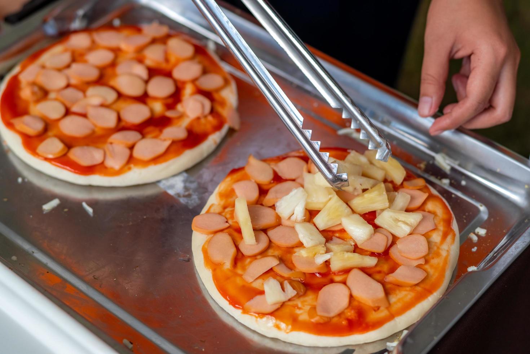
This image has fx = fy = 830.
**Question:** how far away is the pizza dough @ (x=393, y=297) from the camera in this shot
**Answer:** 27.8 in.

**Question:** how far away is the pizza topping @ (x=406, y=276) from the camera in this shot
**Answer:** 28.1 in.

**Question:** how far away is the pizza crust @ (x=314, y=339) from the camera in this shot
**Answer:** 27.1 in.

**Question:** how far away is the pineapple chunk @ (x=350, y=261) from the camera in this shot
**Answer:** 28.2 in.

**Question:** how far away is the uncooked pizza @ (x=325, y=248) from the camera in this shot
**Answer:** 28.7 in.

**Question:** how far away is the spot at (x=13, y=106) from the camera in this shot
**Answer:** 34.8 in.

